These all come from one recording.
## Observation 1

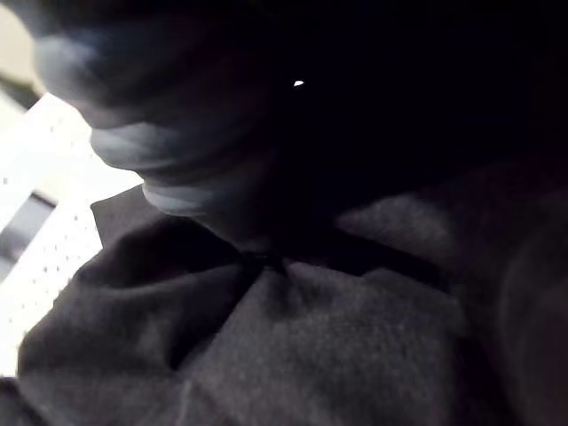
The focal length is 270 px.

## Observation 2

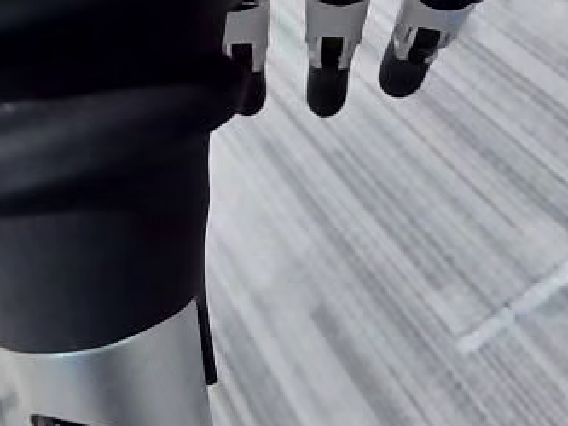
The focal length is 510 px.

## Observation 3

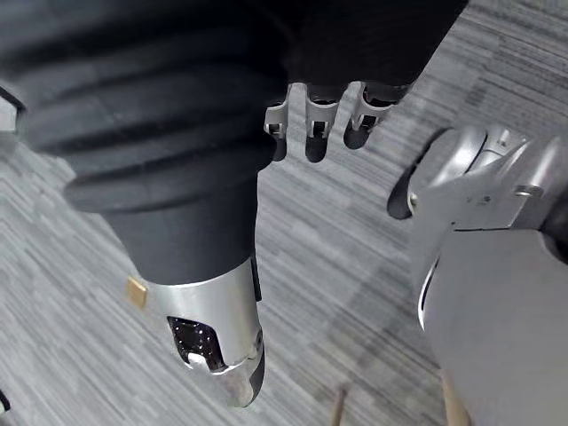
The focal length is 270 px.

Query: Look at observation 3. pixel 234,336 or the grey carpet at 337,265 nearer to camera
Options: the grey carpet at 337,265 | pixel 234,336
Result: pixel 234,336
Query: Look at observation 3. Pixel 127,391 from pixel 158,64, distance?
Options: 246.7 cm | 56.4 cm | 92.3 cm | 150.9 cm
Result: 150.9 cm
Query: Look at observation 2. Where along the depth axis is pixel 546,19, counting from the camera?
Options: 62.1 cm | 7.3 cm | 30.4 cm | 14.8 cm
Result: 62.1 cm
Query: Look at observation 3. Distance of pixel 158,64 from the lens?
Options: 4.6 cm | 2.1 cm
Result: 4.6 cm
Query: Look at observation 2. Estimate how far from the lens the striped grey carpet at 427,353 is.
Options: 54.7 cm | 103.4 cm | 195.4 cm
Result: 54.7 cm
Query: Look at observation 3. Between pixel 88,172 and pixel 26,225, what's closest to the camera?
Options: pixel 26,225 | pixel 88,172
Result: pixel 88,172
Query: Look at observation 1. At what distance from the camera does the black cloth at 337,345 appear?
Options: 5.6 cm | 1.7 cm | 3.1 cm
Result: 5.6 cm
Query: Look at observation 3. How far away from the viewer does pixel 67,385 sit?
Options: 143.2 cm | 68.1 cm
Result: 143.2 cm
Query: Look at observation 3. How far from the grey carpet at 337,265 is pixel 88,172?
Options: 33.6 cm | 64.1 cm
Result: 64.1 cm
